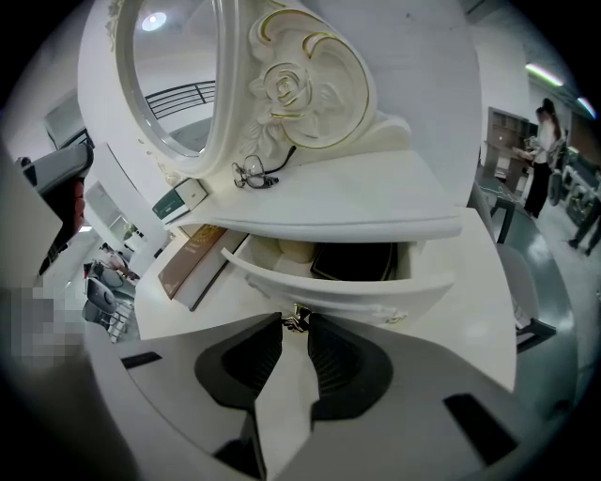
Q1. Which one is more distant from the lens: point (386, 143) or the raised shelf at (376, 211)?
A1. Point (386, 143)

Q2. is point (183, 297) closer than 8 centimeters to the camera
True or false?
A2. False

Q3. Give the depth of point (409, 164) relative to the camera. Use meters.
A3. 0.098 meters

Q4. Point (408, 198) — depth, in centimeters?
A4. 7.3 centimeters

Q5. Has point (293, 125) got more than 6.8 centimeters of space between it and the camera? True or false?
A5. True

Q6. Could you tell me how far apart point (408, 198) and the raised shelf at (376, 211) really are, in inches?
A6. 1.0 inches

